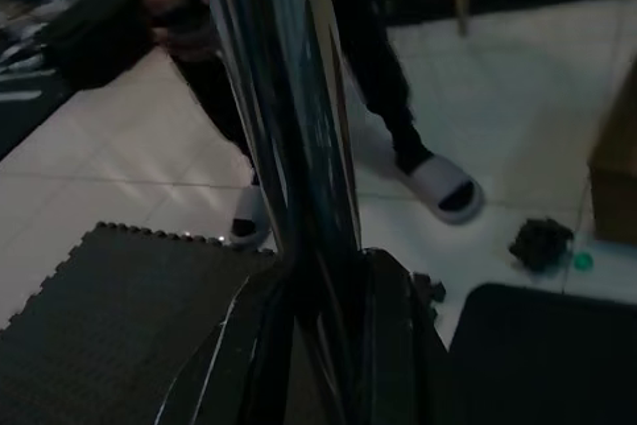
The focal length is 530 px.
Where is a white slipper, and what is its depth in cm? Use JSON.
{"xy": [435, 177], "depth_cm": 96.9}
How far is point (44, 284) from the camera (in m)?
1.233
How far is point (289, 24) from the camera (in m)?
0.085
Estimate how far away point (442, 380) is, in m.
0.071
